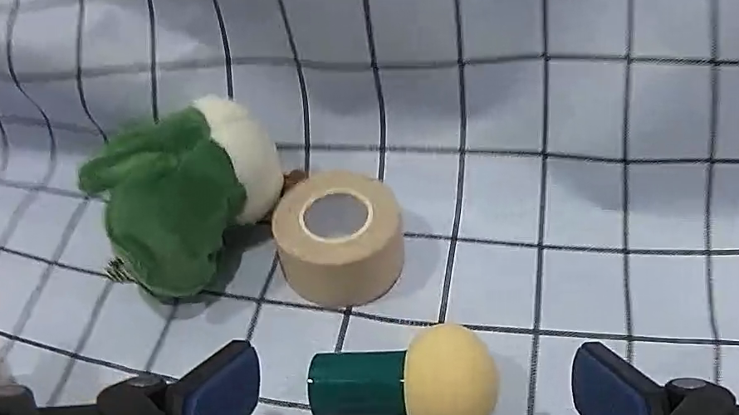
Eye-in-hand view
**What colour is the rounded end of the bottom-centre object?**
Pale yellow

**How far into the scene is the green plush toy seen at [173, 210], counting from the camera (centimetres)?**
The green plush toy seen at [173, 210] appears at a camera distance of 18.6 centimetres.

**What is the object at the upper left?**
A green and white plush toy

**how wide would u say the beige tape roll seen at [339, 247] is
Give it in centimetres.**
The real-world width of the beige tape roll seen at [339, 247] is close to 4.4 centimetres.

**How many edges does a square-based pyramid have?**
Eight edges

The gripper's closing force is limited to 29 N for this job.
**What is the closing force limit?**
The closing force limit is 29 N.

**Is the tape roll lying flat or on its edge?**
The tape roll is lying flat.

